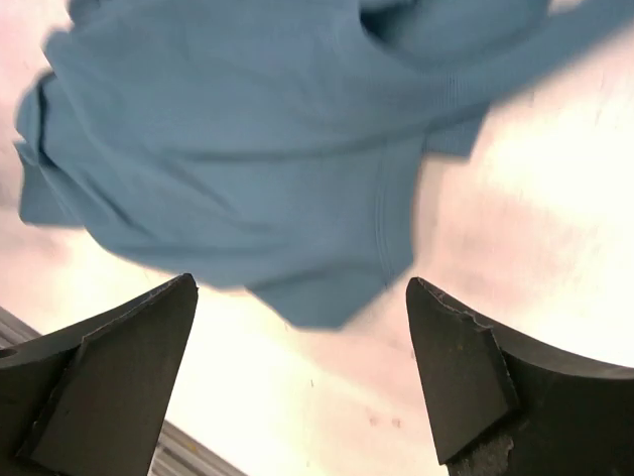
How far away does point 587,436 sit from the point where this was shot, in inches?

2.2 inches

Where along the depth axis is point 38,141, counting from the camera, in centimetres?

34.4 centimetres

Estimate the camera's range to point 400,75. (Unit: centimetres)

22.6 centimetres

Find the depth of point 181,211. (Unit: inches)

12.3 inches

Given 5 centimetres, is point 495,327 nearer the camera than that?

No

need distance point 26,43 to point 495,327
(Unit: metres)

0.477 metres

